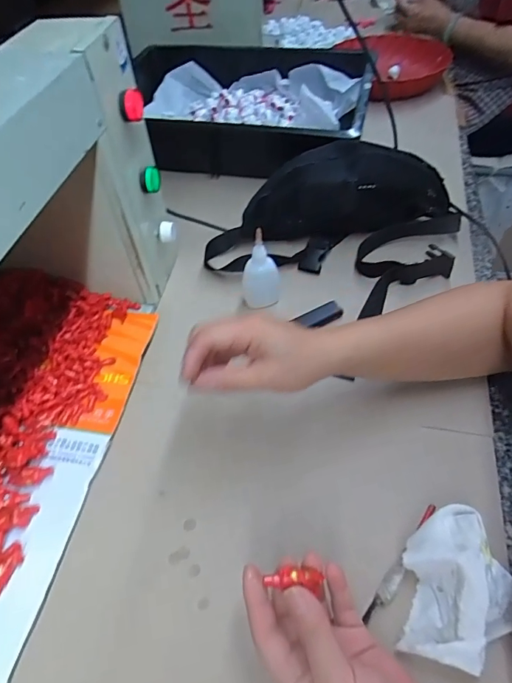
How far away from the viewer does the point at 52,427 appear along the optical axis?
454 millimetres

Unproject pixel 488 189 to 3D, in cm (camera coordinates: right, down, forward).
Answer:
(67.6, -44.3, 132.3)

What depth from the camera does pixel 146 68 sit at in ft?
3.376

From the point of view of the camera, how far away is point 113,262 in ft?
1.730

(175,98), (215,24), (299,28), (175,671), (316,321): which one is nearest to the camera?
(175,671)

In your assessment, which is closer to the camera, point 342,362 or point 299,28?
point 342,362

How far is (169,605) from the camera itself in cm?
35.8

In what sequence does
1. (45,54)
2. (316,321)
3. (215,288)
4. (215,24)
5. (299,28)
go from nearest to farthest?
(45,54) → (316,321) → (215,288) → (215,24) → (299,28)

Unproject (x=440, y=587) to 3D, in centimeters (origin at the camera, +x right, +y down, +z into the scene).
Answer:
(13.9, 18.5, 34.3)

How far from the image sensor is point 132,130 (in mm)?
469

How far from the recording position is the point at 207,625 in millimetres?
351

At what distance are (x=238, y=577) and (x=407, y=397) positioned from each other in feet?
0.795

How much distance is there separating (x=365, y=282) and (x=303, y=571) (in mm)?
407

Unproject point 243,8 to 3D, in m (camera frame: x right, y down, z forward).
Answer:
(-0.032, -0.831, 1.136)

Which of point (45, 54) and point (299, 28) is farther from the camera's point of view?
point (299, 28)

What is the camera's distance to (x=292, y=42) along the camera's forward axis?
4.160 ft

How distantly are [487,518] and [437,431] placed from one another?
87 mm

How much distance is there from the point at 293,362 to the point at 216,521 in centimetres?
16.4

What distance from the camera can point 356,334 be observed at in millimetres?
389

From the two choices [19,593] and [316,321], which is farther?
[316,321]

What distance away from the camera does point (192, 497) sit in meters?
0.420

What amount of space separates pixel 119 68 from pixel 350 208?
0.326 meters

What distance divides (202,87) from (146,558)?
946mm
